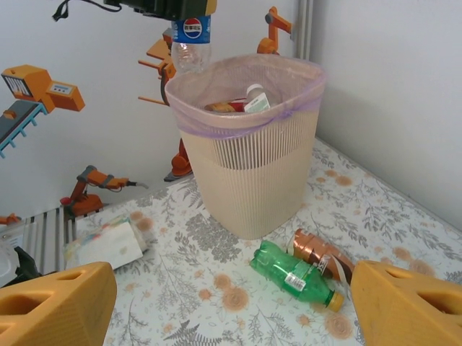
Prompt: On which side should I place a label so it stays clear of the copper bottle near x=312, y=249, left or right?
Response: left

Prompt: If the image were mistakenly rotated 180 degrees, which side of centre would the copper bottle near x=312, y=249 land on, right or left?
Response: left

